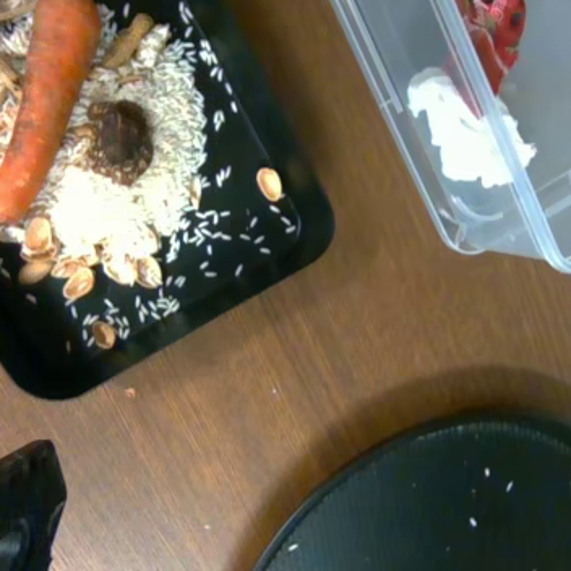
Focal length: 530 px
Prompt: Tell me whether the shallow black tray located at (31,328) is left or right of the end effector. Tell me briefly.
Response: That's left.

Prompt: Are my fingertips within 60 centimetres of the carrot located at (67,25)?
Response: yes

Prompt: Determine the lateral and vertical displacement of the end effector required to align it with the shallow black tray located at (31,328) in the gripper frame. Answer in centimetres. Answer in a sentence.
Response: The gripper should go 16.2 centimetres to the left and 8.0 centimetres down.

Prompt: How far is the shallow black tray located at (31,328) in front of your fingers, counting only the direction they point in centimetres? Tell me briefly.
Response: I'd say 17.9 centimetres.

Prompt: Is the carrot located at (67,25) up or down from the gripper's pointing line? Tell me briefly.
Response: Shift up.

